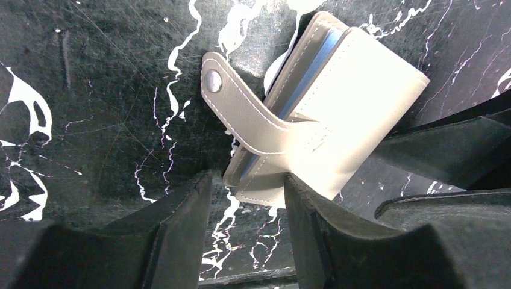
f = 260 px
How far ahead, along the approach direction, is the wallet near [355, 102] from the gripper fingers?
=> 1.3 centimetres.
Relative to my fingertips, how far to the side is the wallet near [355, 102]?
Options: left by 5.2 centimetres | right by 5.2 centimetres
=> right by 5.2 centimetres
